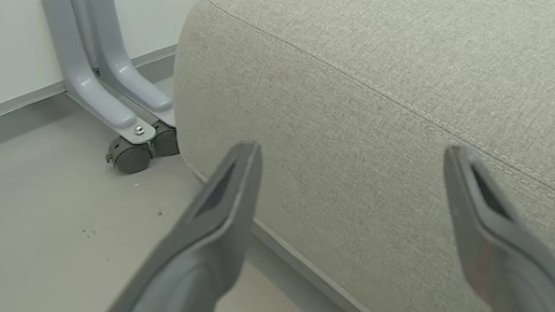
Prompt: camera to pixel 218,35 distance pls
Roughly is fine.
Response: Approx. 472 millimeters

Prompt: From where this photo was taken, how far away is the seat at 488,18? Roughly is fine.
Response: Approx. 411 millimeters

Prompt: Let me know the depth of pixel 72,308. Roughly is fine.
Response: Approx. 576 millimeters

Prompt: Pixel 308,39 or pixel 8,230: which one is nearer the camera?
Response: Pixel 308,39

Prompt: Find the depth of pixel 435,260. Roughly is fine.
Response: Approx. 349 millimeters

